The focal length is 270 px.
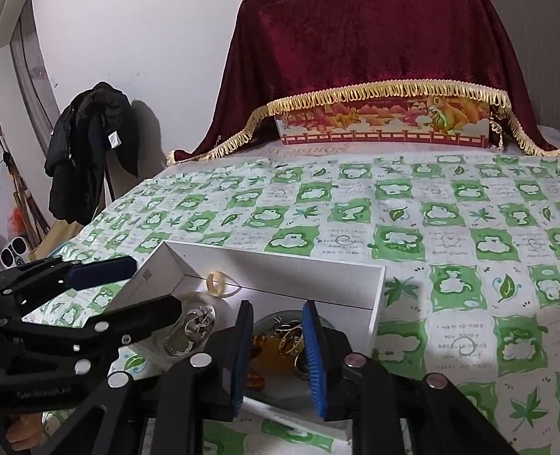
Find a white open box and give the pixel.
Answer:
[374,302]

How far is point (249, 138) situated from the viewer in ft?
1.75

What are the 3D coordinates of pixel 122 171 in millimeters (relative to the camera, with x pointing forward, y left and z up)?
(1009, 679, 253)

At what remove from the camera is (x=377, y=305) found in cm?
12.7

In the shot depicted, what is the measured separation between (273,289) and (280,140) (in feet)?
1.41

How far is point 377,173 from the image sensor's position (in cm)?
31.6

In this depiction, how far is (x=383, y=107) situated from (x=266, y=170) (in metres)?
0.23

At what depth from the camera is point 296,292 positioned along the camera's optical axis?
19.2 cm

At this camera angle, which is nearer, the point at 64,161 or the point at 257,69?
the point at 257,69

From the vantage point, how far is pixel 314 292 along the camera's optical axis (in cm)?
18.4

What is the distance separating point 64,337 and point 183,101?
0.93 metres

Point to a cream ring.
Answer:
(219,284)

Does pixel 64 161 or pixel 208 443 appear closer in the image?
pixel 208 443

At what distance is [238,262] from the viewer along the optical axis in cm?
19.9

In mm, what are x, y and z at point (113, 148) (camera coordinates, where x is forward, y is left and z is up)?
(843, 623, 306)

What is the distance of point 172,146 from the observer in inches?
38.72

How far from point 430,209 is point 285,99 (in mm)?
328

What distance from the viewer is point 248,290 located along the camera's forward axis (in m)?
0.21

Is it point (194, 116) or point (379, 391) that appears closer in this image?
point (379, 391)
